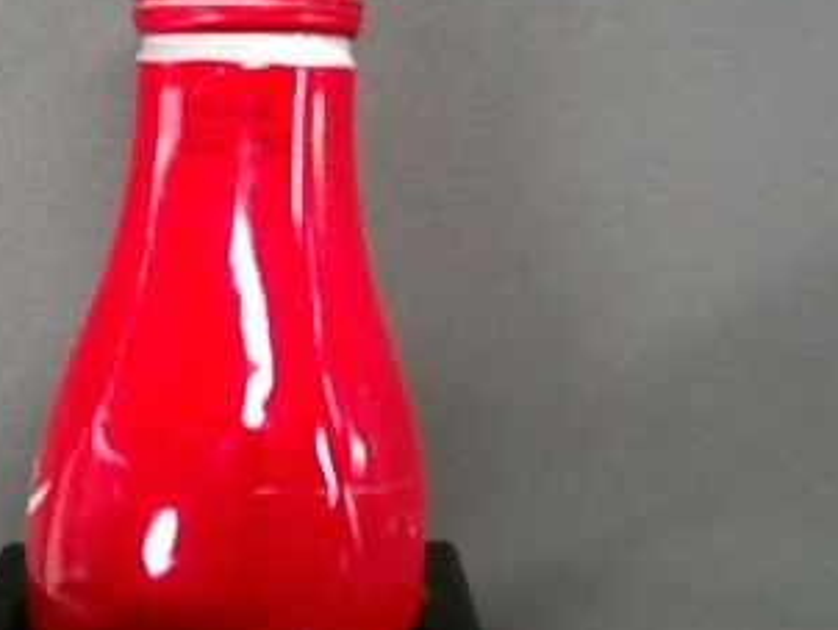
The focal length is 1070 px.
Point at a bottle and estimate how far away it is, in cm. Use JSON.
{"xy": [223, 545], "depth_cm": 11.9}
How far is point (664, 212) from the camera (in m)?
0.18
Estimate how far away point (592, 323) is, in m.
0.18
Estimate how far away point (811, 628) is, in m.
0.19
